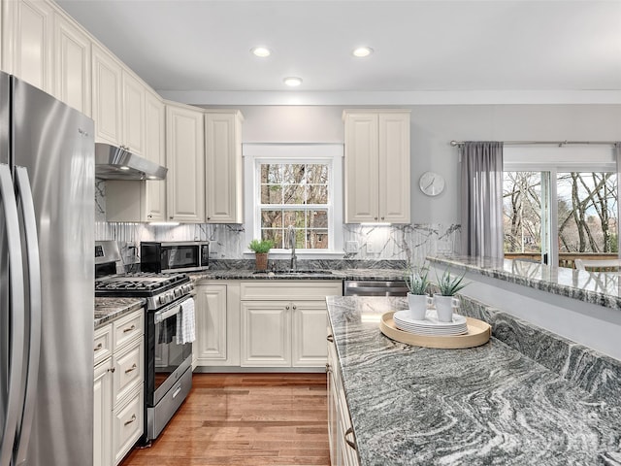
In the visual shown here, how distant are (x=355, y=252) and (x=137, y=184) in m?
2.16

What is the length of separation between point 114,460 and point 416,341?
168cm

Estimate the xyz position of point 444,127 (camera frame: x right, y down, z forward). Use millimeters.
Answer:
(1411, -1106, 3951)

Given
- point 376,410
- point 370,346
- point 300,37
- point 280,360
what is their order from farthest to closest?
point 280,360
point 300,37
point 370,346
point 376,410

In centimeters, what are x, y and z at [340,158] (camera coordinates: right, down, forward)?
(31, -77, 393)

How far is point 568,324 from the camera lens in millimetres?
1012

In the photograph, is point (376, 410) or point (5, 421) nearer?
point (376, 410)

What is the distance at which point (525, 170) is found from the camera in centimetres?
402

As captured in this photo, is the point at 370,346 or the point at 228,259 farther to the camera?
the point at 228,259

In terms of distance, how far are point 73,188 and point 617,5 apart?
332 centimetres

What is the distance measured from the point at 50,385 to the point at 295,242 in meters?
2.88

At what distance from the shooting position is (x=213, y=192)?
367 cm

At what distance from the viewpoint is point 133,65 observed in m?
3.31

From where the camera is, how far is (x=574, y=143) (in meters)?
3.89

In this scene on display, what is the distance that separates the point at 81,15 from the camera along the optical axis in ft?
8.31

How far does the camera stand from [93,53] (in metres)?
2.36

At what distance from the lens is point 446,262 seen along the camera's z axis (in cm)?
192

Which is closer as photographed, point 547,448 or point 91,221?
point 547,448

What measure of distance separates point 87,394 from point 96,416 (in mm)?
339

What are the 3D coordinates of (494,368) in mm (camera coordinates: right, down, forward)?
(508, 374, 1039)

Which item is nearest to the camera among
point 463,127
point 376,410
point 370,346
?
point 376,410

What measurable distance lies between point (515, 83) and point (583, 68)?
0.55 metres

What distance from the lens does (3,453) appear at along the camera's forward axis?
3.36 feet
